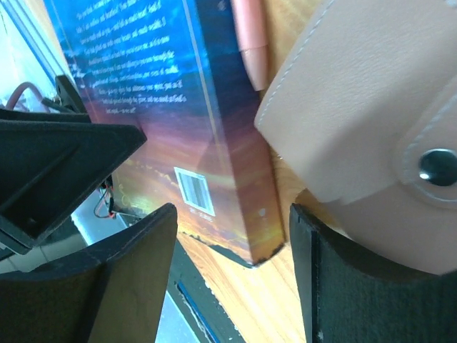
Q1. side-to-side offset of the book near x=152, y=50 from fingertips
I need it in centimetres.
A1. left: 4 cm

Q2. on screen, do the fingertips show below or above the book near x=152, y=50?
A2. below

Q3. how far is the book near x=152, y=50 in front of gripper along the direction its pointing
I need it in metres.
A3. 0.05 m

